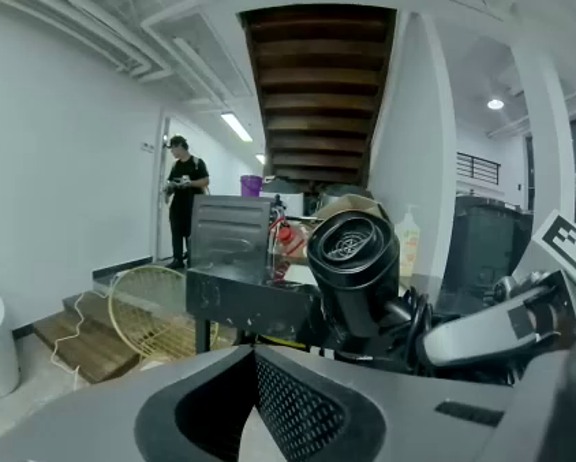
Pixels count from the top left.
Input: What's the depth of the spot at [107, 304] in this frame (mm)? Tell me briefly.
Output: Relative to the camera, the spot at [107, 304] sits at a depth of 1273 mm.
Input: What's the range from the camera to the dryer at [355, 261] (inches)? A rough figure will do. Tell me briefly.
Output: The distance between the lens and the dryer at [355, 261] is 6 in.
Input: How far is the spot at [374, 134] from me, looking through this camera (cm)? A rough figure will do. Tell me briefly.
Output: The distance between the lens and the spot at [374, 134] is 238 cm.
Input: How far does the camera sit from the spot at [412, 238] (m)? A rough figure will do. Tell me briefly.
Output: Seen from the camera, the spot at [412, 238] lies at a depth of 0.85 m.
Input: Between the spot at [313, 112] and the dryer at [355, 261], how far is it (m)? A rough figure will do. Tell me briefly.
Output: Straight-line distance, the dryer at [355, 261] to the spot at [313, 112]: 2.50 m.
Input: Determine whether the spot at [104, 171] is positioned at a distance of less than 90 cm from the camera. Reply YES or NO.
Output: NO
